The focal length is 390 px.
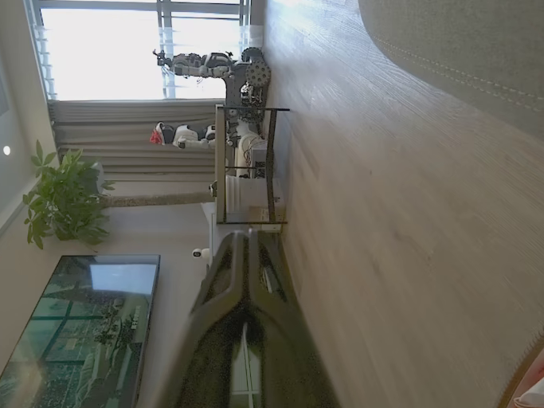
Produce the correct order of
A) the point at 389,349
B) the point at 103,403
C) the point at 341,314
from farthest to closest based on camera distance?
the point at 103,403, the point at 341,314, the point at 389,349

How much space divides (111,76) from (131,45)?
0.363 m

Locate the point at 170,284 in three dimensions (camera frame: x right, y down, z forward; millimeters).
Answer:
(-695, 548, 2709)

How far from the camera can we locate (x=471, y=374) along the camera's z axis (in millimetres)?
786

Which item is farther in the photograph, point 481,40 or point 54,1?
point 54,1

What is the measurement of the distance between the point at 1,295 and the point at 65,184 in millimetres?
877

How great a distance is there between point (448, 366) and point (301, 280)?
142.7 cm

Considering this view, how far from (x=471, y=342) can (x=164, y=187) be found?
302.4cm

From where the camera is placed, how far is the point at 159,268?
2.809 meters

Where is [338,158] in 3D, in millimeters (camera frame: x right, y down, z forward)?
(254, -173, 1532)

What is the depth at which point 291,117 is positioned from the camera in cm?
238.4

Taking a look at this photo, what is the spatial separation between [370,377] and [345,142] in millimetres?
779

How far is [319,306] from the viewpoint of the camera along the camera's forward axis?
189.9 centimetres

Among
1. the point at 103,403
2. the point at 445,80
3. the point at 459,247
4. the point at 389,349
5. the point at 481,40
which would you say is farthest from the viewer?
the point at 103,403

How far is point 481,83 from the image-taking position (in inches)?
11.76

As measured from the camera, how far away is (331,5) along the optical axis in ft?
4.987

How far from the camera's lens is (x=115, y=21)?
3.507m

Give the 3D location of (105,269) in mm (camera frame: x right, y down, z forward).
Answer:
(-1157, 458, 2707)

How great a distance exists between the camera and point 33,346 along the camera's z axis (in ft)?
7.122

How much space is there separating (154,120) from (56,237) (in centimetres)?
137.3

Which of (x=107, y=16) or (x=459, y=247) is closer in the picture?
(x=459, y=247)

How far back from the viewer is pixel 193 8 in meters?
3.500

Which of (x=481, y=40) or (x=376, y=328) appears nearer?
(x=481, y=40)
